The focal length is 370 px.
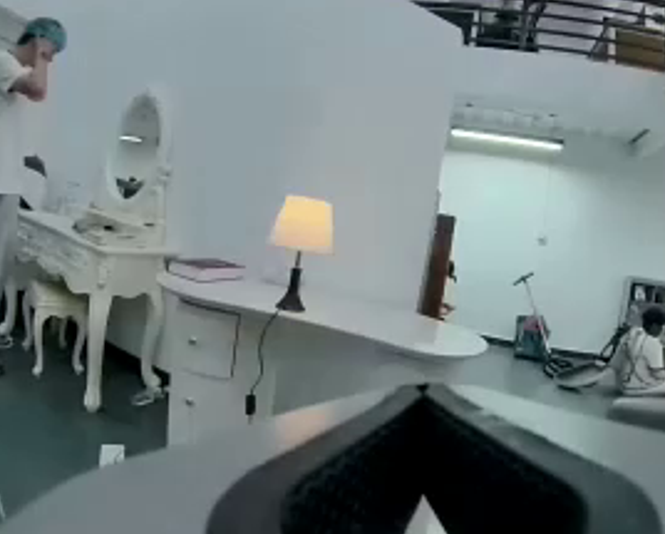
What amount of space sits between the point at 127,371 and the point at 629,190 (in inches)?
190.20

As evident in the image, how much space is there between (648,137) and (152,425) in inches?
183.92

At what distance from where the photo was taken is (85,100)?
230.1 cm

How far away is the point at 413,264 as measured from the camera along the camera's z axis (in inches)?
61.80

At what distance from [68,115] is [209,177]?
145.3 cm

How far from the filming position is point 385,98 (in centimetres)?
157.7

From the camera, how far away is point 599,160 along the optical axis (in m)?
3.401

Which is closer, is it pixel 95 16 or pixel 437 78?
pixel 437 78

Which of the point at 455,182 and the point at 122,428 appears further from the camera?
the point at 455,182

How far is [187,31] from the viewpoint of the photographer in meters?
1.984

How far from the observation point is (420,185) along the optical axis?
1.547 meters

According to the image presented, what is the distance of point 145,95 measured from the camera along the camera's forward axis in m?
2.065

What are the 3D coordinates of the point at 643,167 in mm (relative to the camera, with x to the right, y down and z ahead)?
(3472, -1032, 3214)

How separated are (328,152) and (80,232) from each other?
1294 mm

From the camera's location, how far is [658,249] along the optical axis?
126.92 inches

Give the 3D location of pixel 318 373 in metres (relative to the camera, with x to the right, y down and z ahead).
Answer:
(-0.069, 0.487, 1.735)

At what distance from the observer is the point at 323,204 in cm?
120.4

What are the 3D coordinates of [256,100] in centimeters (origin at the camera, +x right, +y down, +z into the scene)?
(-40.8, -82.9, 181.0)

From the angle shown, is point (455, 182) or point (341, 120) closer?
point (341, 120)

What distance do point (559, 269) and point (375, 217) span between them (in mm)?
3056

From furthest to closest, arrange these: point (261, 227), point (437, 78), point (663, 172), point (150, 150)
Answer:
1. point (663, 172)
2. point (150, 150)
3. point (261, 227)
4. point (437, 78)

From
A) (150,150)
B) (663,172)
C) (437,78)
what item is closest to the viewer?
(437,78)

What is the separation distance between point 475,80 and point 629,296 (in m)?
2.916
